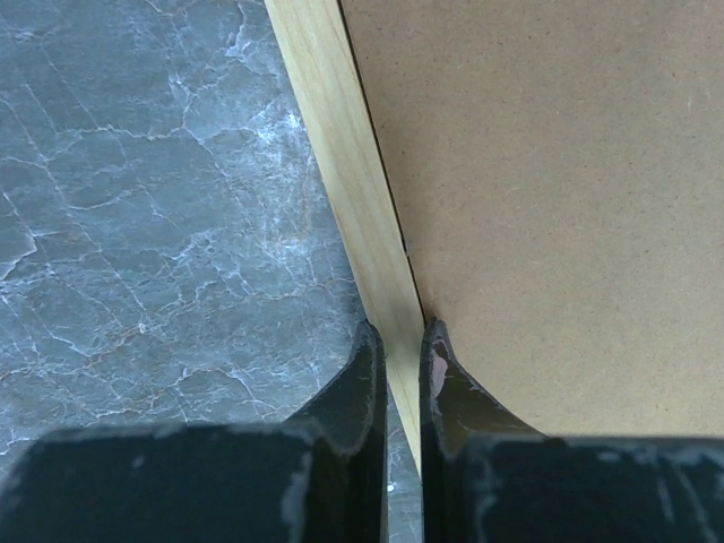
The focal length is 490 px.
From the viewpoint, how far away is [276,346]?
16.3cm

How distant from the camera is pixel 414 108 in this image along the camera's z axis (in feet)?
0.421

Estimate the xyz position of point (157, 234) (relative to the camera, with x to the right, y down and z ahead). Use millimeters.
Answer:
(-59, -11, 148)

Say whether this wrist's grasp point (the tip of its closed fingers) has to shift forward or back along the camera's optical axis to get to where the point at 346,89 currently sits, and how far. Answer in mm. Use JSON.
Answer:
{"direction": "back", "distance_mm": 24}

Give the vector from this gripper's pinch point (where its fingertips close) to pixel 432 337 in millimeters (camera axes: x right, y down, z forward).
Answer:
(4, -2, -22)

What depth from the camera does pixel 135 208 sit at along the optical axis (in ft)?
0.477

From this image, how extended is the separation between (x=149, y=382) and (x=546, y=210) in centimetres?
14.0

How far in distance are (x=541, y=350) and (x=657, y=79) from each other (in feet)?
0.285

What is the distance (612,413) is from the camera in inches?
6.53

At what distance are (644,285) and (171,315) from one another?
149 mm

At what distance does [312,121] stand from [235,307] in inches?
2.50

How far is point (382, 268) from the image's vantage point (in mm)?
142

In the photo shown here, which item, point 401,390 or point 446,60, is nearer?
point 401,390

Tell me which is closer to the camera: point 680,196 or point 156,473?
point 156,473

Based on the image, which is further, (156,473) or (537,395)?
(537,395)

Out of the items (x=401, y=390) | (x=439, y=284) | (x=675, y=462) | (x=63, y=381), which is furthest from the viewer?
(x=63, y=381)

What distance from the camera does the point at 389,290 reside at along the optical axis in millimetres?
144

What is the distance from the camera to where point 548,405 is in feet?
0.542

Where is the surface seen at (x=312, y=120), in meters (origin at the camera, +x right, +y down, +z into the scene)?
(-0.012, -0.039, 0.128)

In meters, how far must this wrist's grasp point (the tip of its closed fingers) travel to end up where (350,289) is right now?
0.023

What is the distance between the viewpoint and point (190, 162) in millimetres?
139

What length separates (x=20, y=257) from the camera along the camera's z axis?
15.3cm

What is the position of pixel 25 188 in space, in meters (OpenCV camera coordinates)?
(-0.092, -0.023, 0.144)

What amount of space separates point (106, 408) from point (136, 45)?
118 mm

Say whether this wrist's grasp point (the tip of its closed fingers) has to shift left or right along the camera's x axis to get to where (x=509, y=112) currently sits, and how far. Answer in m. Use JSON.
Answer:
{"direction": "right", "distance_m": 0.025}

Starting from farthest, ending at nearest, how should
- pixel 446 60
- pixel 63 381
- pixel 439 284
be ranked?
pixel 63 381 > pixel 439 284 > pixel 446 60
